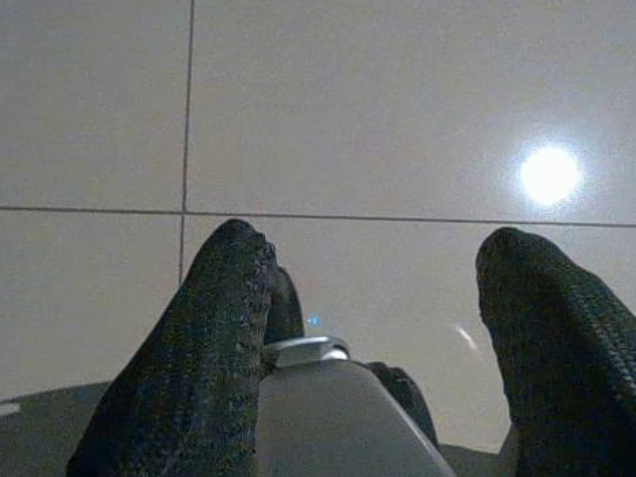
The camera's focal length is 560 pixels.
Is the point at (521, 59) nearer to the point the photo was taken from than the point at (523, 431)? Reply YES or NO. NO
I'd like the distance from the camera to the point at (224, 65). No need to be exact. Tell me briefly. Estimated at 62 cm.
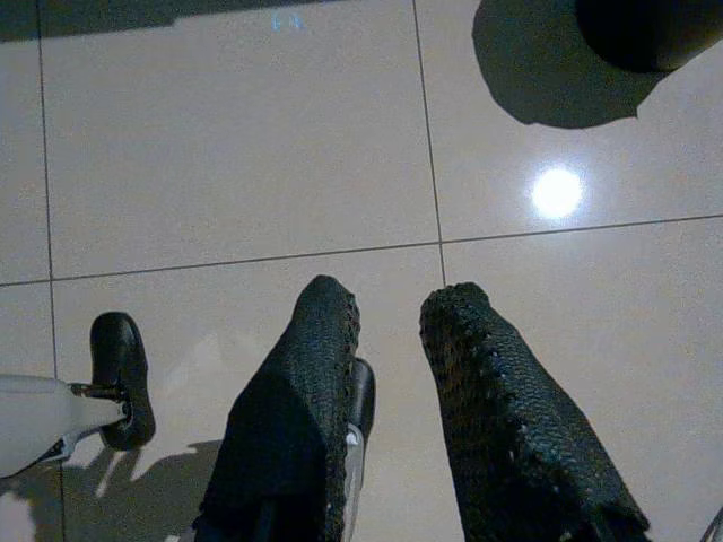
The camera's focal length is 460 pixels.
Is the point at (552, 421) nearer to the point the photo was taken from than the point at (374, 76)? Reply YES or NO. YES
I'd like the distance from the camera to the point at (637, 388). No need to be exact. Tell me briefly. Estimated at 65 cm.
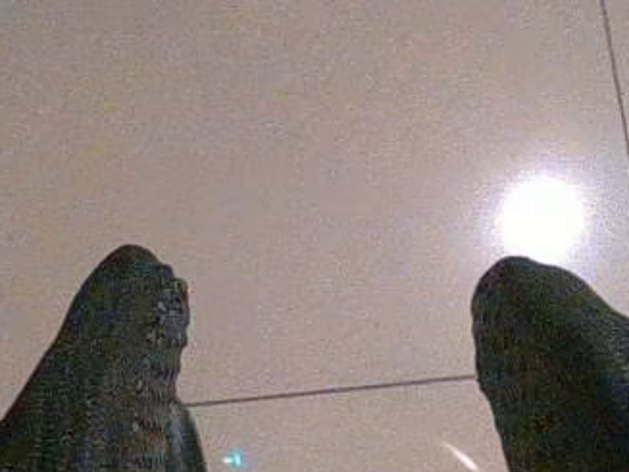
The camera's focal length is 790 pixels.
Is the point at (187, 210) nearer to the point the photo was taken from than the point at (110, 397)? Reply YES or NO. NO
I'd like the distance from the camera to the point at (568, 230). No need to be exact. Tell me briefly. Estimated at 71 cm.
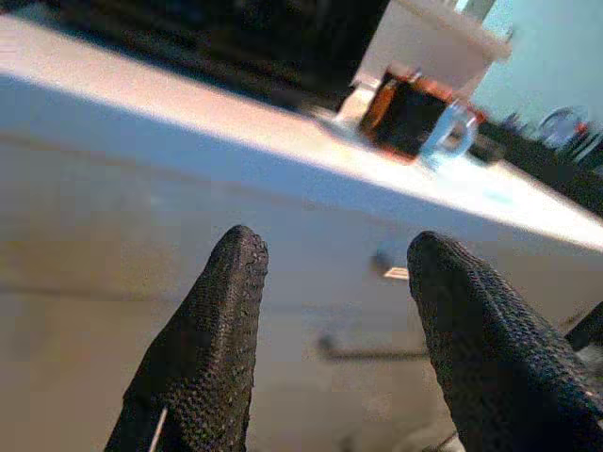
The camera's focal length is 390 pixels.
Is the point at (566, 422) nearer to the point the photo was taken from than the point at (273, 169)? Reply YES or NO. YES
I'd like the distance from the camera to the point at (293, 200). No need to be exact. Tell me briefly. Estimated at 30 cm.
